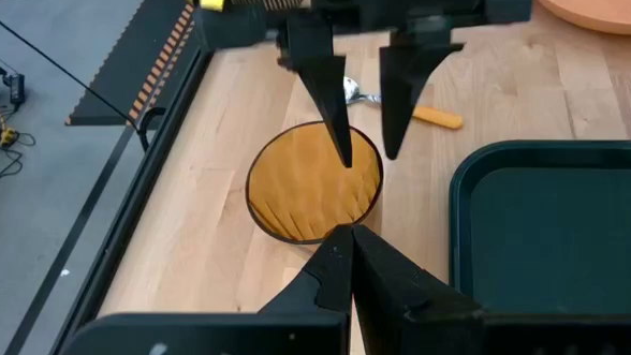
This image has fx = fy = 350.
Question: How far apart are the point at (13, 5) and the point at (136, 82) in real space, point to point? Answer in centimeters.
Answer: Around 208 cm

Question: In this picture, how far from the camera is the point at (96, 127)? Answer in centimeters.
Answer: Around 199 cm

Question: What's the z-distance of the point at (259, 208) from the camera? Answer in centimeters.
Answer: Around 22 cm

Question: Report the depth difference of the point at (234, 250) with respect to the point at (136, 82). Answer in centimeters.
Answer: Around -162 cm

